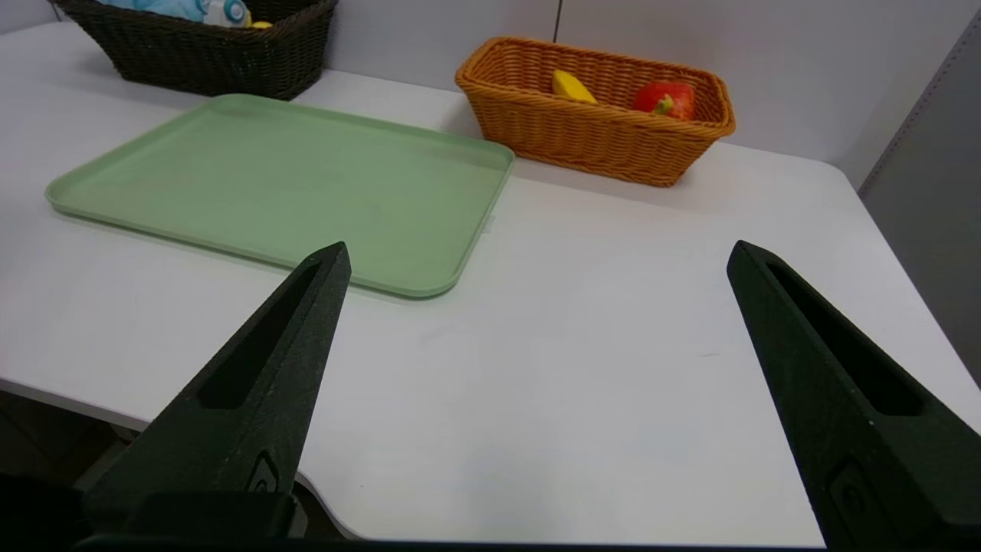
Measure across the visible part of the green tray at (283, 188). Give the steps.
True span ≈ 38.2 cm
Edge pixels: (108, 151), (483, 226)
Span in pixels = sqrt((483 - 108)^2 + (226 - 151)^2) = 382 px
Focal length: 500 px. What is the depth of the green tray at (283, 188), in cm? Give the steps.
Depth = focal length * true span / span in pixels = 500 * 38.2 / 382 = 50.0 cm
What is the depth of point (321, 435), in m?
0.294
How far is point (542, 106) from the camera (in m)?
0.494
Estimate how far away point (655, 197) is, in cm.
53.7
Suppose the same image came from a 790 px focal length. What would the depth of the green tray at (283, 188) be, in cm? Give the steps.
Depth = focal length * true span / span in pixels = 790 * 38.2 / 382 = 79.0 cm
